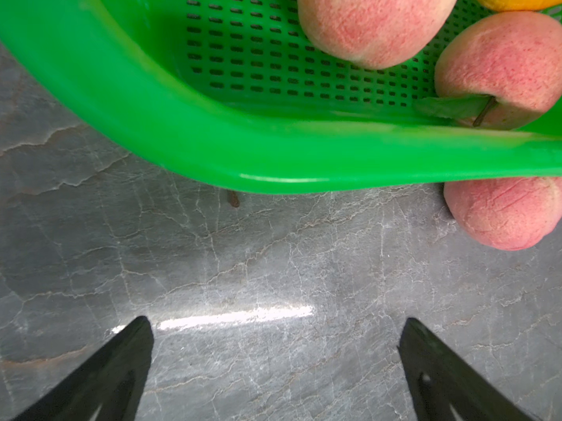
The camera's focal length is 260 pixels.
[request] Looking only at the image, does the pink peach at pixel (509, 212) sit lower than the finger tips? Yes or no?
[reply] no
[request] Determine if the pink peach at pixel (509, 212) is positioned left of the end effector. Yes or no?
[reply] no
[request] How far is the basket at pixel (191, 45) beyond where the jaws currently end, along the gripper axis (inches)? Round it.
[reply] 4 inches
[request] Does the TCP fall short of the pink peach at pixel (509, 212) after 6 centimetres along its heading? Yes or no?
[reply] yes
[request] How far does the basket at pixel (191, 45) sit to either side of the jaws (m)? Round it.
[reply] left by 0.04 metres
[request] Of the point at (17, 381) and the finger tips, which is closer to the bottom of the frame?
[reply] the point at (17, 381)
